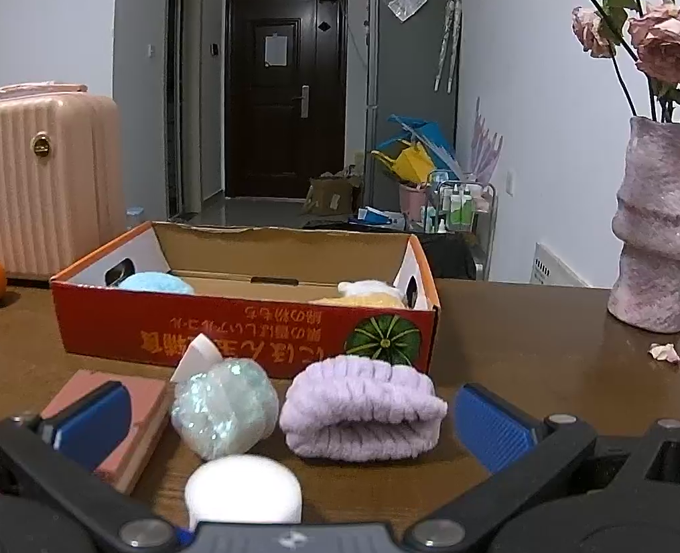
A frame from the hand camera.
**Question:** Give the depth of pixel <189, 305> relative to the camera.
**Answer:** 37.8 cm

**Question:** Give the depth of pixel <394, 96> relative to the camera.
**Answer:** 290.0 cm

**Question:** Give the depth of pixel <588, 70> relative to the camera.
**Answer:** 110.5 cm

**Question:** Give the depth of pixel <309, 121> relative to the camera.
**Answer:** 468.0 cm

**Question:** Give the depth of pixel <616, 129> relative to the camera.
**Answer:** 98.1 cm

